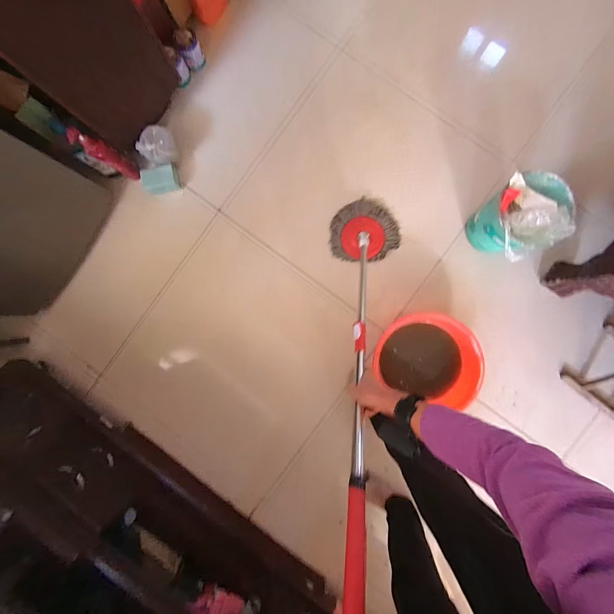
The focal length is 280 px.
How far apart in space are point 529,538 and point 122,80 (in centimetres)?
138.0

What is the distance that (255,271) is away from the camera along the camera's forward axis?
4.545 ft

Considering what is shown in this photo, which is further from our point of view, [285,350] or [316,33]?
[285,350]

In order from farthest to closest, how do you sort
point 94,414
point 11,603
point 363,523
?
point 94,414, point 11,603, point 363,523

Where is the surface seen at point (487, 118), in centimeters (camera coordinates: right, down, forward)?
(71.1, -74.3, 108.5)

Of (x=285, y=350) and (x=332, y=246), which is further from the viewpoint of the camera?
(x=285, y=350)

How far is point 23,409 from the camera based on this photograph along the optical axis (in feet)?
3.232

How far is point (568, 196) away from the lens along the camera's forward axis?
82.4 cm

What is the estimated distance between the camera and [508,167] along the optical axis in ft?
3.632

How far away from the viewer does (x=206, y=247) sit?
1217 mm

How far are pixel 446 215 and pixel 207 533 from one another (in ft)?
5.124

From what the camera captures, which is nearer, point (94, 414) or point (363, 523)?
point (363, 523)

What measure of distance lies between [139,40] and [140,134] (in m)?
0.267

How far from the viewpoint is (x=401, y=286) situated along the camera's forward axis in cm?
107.7

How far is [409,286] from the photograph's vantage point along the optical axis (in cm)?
107.2

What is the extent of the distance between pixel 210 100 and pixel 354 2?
0.703m

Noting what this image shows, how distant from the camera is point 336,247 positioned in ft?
3.510

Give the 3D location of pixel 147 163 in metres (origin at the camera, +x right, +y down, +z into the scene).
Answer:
(-0.637, -0.571, 1.099)

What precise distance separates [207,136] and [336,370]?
1.185 m

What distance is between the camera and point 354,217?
1.060 metres

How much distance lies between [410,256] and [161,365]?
1.200m

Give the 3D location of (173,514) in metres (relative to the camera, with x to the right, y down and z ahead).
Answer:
(-0.509, 0.792, 1.051)

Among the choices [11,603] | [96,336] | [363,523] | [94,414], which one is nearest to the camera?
[363,523]
